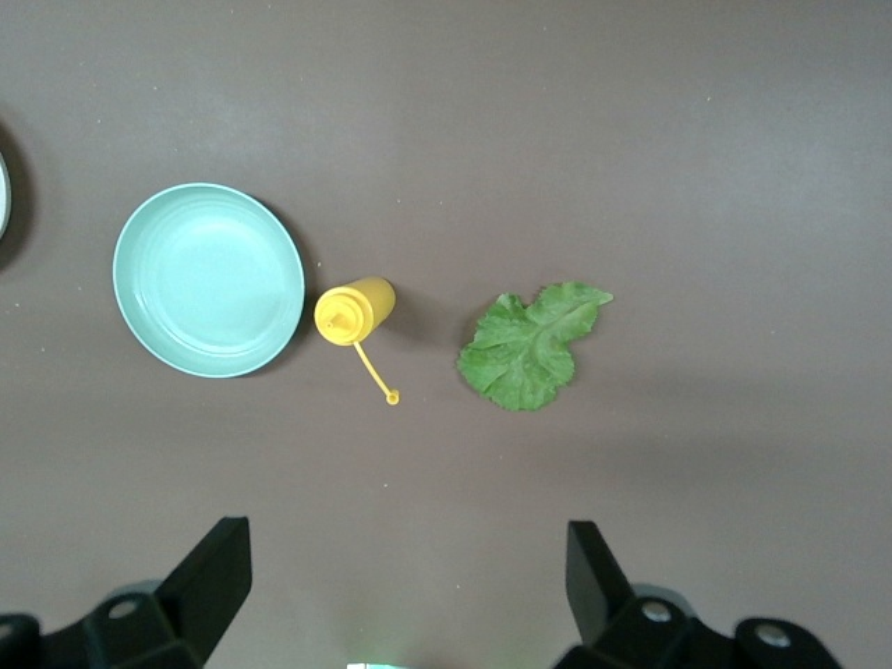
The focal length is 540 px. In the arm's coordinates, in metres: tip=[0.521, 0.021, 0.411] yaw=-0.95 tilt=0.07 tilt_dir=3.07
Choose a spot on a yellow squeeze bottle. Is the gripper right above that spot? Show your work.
Yellow squeeze bottle: at (354, 311)
Going straight down, the gripper lands at: (453, 326)
Offset right in the image ≈ -0.072 m
Offset up in the image ≈ 0.035 m
Image right, in the arm's axes = (cos(yaw), sin(yaw)) = (cos(-0.95), sin(-0.95)) = (0.582, -0.813)
Image up, in the arm's axes = (-sin(yaw), cos(yaw)) = (0.813, 0.582)
Move = offset right * image right + offset up * image up = -0.072 * (0.582, -0.813) + 0.035 * (0.813, 0.582) = (-0.013, 0.079) m
Goal = tip + move = (0.521, 0.021) + (-0.013, 0.079) = (0.508, 0.100) m
Length of the move = sqrt((-0.013)^2 + 0.079^2) = 0.080 m
Lined up (within 0.02 m)? 0.080 >= 0.02, so no
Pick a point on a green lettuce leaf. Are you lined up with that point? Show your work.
Green lettuce leaf: at (531, 346)
Going straight down, the gripper lands at: (453, 326)
Offset right in the image ≈ 0.080 m
Offset up in the image ≈ -0.018 m
Image right, in the arm's axes = (cos(yaw), sin(yaw)) = (cos(-0.95), sin(-0.95)) = (0.582, -0.813)
Image up, in the arm's axes = (-sin(yaw), cos(yaw)) = (0.813, 0.582)
Move = offset right * image right + offset up * image up = 0.080 * (0.582, -0.813) + (-0.018) * (0.813, 0.582) = (0.032, -0.076) m
Goal = tip + move = (0.521, 0.021) + (0.032, -0.076) = (0.553, -0.055) m
Length of the move = sqrt(0.032^2 + (-0.076)^2) = 0.082 m
Lined up (within 0.02 m)? 0.082 >= 0.02, so no
